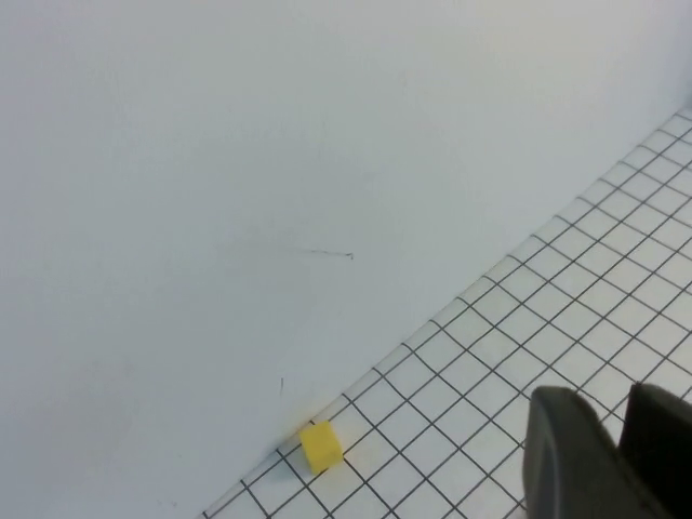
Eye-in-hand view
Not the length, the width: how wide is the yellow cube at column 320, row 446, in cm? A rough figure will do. about 4 centimeters
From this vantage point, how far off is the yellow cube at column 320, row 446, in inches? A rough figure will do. about 28 inches
